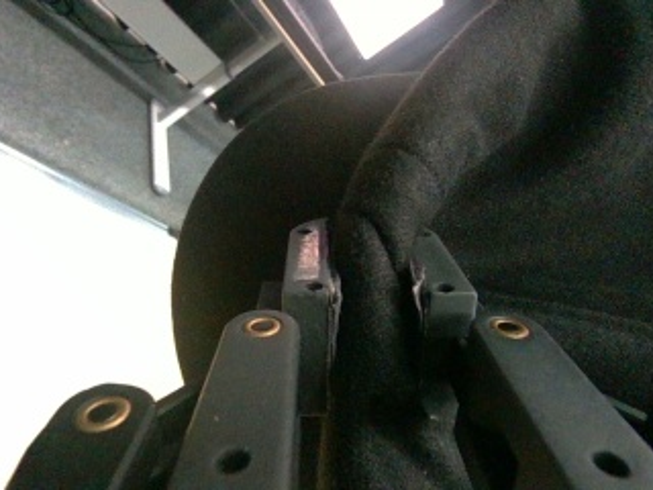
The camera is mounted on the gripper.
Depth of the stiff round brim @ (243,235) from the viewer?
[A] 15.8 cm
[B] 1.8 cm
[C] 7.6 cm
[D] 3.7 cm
A
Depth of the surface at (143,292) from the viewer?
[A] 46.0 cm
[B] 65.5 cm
A
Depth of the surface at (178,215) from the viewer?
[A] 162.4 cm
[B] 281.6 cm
A
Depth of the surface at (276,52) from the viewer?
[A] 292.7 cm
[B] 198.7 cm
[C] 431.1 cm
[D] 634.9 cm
B
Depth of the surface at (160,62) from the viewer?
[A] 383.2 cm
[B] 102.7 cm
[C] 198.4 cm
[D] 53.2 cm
C
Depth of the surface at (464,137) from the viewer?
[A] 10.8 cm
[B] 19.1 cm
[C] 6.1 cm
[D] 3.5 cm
A
